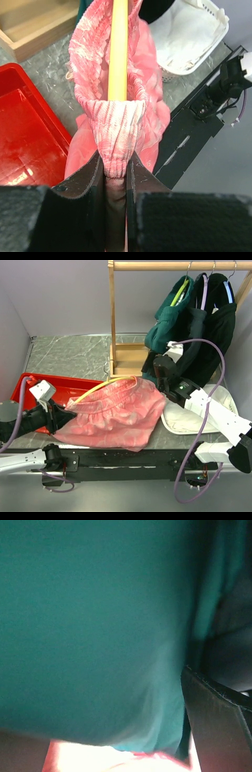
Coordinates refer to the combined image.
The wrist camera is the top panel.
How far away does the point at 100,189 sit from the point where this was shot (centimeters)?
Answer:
That's 7.4 cm.
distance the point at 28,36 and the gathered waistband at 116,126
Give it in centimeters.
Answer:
Estimated: 49.4 cm.
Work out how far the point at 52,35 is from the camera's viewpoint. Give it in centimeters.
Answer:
53.3 cm.
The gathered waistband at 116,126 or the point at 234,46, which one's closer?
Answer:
The gathered waistband at 116,126.
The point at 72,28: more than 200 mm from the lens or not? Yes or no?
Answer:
yes
